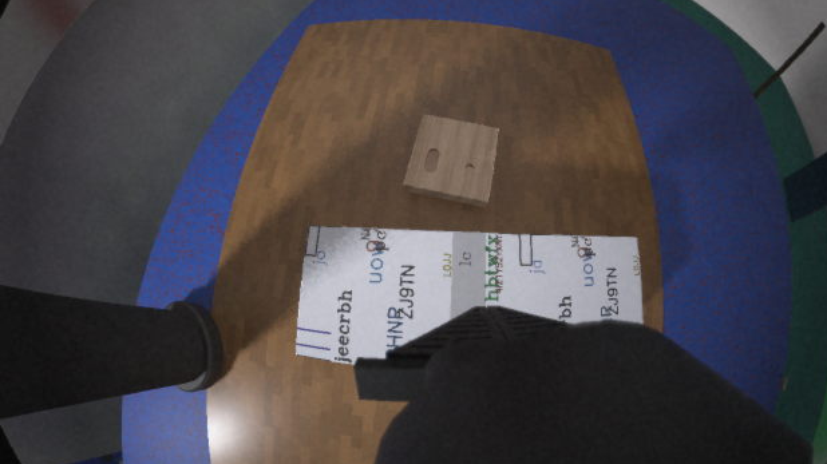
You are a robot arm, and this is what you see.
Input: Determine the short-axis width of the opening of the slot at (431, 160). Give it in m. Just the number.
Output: 0.01
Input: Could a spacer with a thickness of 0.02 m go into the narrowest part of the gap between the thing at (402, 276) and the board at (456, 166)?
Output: yes
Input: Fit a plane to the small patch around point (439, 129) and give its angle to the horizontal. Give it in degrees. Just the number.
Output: 0
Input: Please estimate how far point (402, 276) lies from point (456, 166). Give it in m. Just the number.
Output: 0.12
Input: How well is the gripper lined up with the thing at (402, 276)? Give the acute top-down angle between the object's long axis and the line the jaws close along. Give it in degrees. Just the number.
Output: 3
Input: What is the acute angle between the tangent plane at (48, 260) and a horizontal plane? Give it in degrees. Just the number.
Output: 90
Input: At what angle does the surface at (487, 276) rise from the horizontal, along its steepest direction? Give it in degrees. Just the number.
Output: 0
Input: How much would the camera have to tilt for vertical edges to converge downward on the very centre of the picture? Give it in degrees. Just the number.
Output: 16
